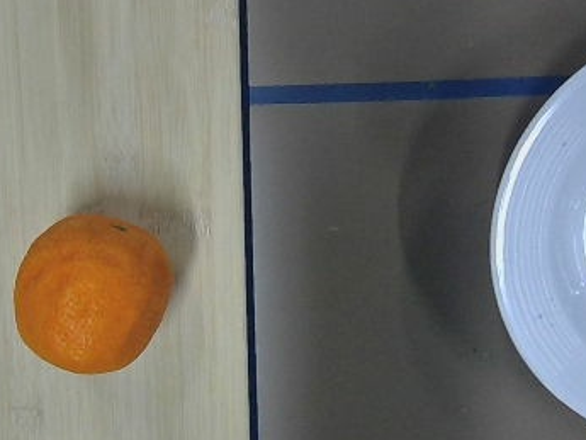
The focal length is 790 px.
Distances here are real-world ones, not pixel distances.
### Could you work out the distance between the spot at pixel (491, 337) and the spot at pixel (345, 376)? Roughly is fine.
It comes to 3in.

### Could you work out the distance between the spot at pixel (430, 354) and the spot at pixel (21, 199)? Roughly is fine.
It comes to 10in.

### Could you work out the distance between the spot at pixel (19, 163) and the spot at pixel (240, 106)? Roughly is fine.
It comes to 5in.

